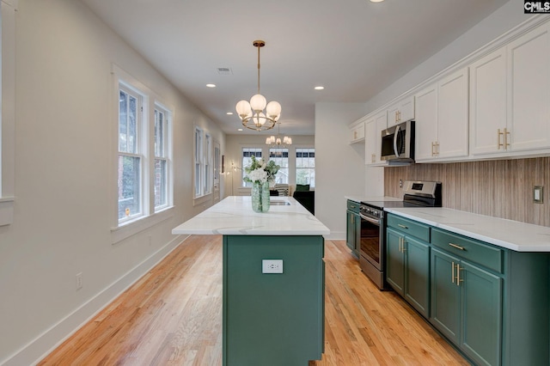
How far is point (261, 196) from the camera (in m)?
2.713
